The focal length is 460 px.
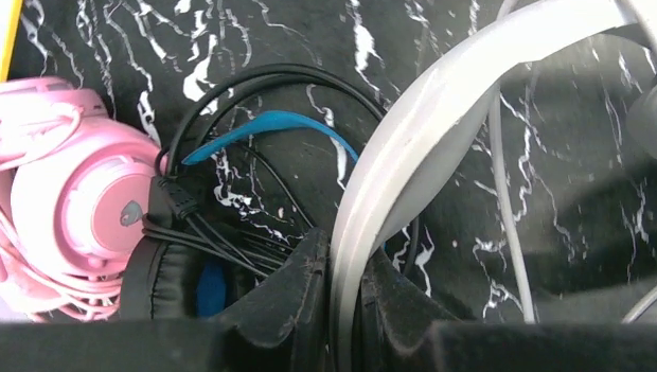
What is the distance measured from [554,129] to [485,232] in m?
0.074

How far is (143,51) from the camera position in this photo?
13.71 inches

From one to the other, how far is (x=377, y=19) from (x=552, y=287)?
0.197 m

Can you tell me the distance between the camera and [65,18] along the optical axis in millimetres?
370

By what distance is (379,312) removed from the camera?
80 millimetres

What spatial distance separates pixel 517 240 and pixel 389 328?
0.231 m

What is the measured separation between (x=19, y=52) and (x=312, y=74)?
0.885ft

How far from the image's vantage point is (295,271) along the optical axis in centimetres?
10.3

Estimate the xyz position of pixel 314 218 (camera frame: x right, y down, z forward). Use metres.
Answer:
(-0.009, 0.023, 0.323)

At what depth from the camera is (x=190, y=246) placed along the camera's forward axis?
273mm

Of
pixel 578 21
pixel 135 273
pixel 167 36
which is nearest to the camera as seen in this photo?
pixel 578 21

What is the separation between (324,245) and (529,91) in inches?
7.56

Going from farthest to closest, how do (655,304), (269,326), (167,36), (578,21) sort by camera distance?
(167,36)
(655,304)
(578,21)
(269,326)

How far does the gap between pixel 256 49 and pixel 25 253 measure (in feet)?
0.666

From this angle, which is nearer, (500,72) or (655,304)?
(500,72)

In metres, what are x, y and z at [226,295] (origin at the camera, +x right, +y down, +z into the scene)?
(-0.070, 0.075, 0.320)

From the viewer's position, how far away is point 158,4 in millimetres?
336

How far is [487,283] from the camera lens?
0.287 metres

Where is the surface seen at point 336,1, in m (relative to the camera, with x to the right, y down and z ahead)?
(0.005, -0.117, 0.290)

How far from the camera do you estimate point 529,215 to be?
271 mm

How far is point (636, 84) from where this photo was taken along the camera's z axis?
239 mm

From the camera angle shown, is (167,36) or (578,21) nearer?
(578,21)
